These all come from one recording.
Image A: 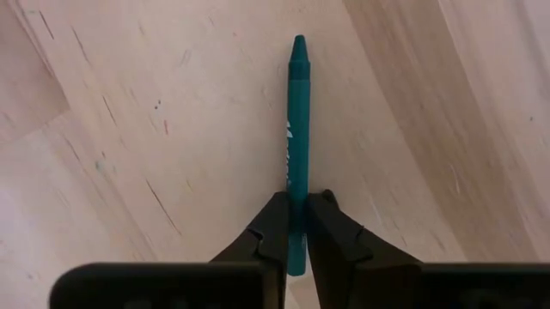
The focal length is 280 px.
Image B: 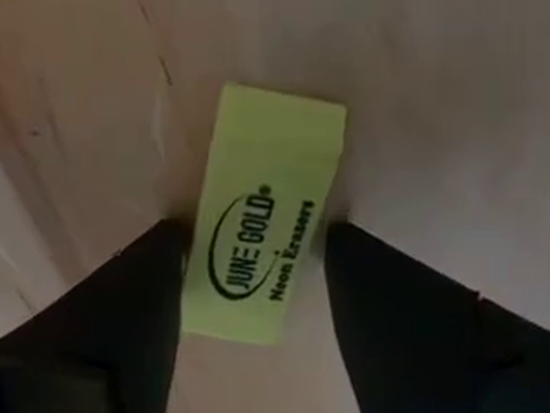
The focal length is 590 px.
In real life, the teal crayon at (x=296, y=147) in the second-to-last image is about 3 inches long.
